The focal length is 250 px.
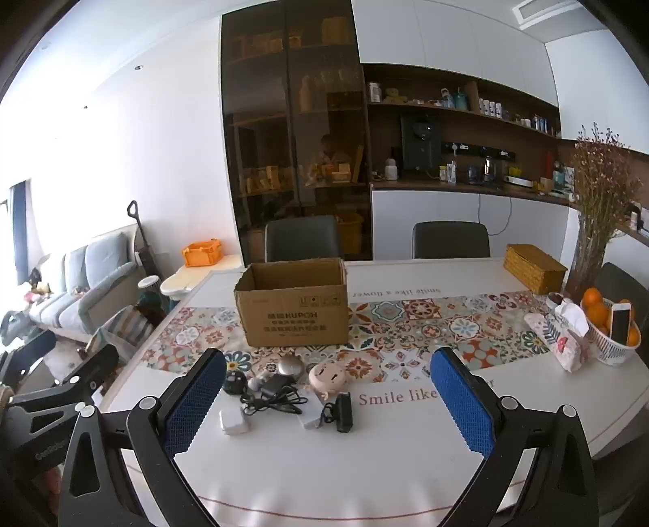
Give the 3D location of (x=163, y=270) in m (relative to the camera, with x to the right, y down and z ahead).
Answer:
(-1.591, -0.079, 2.034)

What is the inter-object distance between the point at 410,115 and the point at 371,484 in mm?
1831

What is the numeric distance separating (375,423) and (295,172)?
1374 mm

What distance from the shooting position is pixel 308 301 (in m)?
0.493

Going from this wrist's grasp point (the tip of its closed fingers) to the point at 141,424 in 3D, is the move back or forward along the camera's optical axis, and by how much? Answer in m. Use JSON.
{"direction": "back", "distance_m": 0.076}

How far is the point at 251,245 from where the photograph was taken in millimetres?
1614

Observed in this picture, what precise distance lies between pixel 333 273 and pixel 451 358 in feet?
1.769

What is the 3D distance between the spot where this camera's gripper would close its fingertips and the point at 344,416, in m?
0.288

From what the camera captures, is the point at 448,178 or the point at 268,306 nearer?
the point at 268,306

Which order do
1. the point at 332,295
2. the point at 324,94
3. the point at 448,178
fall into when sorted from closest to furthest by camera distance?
the point at 332,295, the point at 324,94, the point at 448,178

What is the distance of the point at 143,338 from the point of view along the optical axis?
2.104ft

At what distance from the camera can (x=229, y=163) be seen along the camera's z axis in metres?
1.322

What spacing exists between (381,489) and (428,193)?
1.341 meters

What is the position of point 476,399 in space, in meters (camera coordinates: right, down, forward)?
(0.052, 0.042, 0.069)

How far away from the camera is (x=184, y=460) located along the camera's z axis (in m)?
0.285

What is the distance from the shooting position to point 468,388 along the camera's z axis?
0.247 feet

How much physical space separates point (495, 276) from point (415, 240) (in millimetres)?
352

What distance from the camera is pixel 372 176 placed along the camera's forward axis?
1345mm

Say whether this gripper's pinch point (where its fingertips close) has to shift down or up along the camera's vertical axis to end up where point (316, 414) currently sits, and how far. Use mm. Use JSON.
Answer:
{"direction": "down", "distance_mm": 188}

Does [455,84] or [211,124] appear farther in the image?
[211,124]

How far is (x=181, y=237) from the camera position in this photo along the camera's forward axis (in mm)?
1898

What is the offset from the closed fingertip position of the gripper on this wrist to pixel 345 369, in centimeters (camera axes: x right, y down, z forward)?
(3.3, 14.6, 35.5)

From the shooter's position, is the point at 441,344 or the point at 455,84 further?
the point at 455,84

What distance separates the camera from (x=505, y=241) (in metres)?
1.294

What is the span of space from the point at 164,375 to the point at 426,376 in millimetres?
578

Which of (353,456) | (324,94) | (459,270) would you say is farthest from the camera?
(324,94)

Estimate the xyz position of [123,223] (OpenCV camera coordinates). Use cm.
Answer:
(-206.5, -56.5, 184.6)
